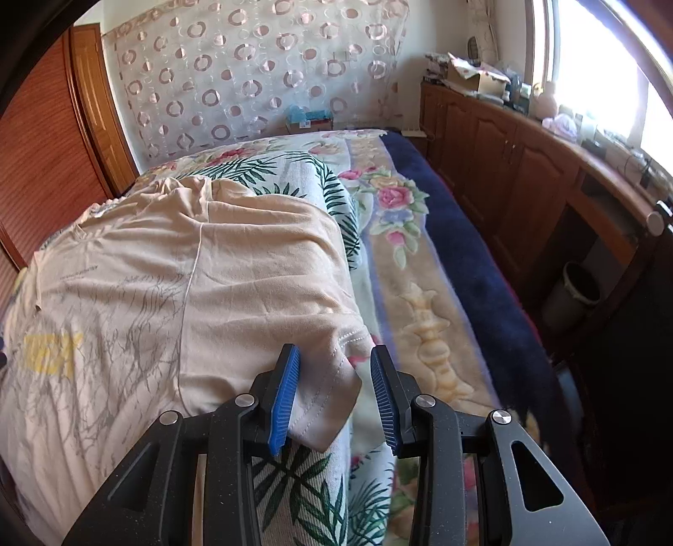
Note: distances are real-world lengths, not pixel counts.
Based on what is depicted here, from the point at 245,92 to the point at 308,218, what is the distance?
1.922 m

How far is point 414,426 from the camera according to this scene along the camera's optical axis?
71mm

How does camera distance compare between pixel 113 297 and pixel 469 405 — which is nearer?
pixel 113 297

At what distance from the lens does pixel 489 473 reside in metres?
0.051

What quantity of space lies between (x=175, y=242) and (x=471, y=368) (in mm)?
475

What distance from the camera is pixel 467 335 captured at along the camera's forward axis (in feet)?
1.445

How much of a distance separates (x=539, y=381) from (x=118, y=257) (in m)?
0.694

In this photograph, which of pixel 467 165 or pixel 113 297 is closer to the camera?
pixel 113 297

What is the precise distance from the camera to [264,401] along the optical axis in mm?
79

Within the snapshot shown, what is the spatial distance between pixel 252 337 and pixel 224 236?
0.358 ft

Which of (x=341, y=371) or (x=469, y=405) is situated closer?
(x=341, y=371)

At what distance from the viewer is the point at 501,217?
3.393 feet

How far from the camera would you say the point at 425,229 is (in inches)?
25.23

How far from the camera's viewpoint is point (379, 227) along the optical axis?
652 millimetres

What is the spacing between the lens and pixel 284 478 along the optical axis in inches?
4.60

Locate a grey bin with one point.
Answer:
(576,294)

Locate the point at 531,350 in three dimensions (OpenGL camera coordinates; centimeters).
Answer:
(39.4, -12.6, -40.2)

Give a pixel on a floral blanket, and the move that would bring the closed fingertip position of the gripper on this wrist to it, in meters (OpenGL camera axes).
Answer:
[421,294], offset (0.174, 0.023, -0.379)

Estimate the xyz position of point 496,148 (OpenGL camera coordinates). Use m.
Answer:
(0.764, 0.656, -0.921)
